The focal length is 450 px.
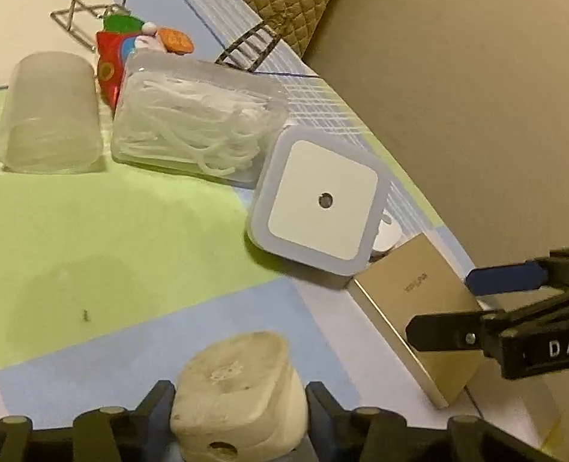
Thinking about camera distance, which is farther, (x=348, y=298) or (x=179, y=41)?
(x=179, y=41)

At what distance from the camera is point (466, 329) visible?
200mm

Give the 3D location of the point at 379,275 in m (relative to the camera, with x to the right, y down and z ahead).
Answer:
(0.054, 0.025, 0.251)

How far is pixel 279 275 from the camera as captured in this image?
0.228 meters

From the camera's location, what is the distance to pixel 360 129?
369 millimetres

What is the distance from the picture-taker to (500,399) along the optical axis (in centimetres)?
24.9

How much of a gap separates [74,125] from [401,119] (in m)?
0.773

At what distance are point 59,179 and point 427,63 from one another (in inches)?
30.31

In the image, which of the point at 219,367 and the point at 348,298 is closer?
the point at 219,367

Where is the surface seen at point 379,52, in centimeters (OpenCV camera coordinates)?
(20.0, -37.3, 86.7)

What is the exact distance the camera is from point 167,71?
208 mm

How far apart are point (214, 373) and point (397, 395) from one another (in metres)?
0.116

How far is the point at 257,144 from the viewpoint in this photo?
0.235 m

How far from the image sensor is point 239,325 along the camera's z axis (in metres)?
0.199

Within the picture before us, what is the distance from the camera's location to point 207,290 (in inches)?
7.98

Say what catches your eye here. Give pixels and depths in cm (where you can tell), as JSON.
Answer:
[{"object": "white plug adapter", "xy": [239, 411], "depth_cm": 12.1}, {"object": "translucent cup", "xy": [50, 117]}, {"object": "wire stand", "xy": [86, 9]}, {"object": "colourful toy", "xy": [122, 51]}]

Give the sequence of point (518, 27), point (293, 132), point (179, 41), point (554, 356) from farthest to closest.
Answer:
1. point (518, 27)
2. point (179, 41)
3. point (293, 132)
4. point (554, 356)

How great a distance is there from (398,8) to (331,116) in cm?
60.5
